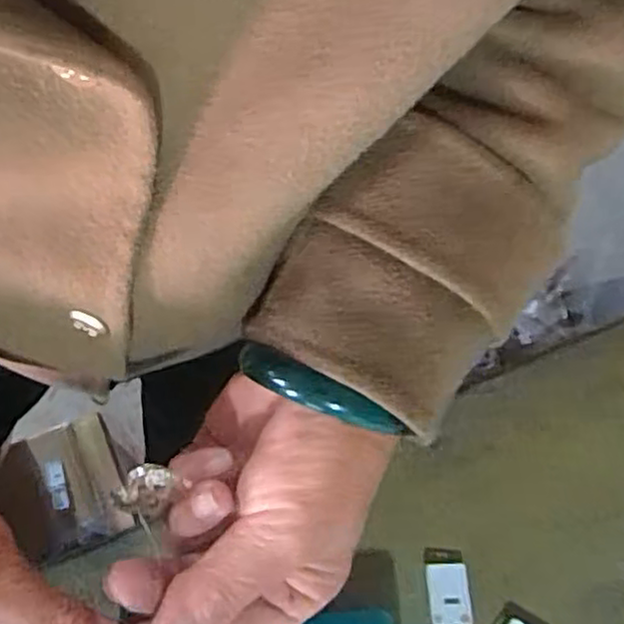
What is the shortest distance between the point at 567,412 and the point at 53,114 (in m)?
0.31

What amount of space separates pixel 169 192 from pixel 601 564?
0.30 meters

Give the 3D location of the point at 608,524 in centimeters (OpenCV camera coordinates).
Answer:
(14.3, 10.3, 38.9)

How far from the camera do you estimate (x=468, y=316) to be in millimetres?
261

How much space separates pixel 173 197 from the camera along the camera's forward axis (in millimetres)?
214

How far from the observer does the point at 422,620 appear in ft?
1.19

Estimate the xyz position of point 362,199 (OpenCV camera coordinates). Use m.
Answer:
(0.017, -0.043, 0.258)

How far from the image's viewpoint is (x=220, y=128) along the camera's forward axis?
20.1 cm

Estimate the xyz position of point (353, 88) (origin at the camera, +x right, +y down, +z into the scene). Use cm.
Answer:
(1.0, -5.9, 17.9)

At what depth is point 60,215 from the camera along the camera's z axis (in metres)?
0.22

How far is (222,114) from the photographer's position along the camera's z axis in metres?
0.20

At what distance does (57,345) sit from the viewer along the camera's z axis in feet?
0.84

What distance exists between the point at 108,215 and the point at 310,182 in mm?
69

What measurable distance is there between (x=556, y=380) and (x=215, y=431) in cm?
19.7

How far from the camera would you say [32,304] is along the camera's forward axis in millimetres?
239

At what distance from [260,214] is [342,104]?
0.136ft

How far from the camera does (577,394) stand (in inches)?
15.53

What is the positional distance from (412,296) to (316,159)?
0.247ft

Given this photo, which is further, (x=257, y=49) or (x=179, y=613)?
(x=179, y=613)
